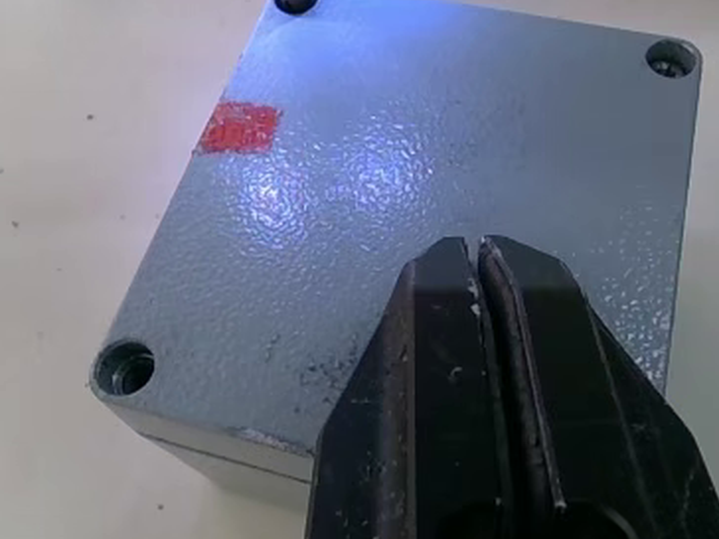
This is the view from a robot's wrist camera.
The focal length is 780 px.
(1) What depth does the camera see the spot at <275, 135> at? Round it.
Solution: 12 centimetres
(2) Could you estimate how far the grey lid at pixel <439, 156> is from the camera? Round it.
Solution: 12 centimetres
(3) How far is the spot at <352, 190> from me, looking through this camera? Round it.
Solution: 11 centimetres
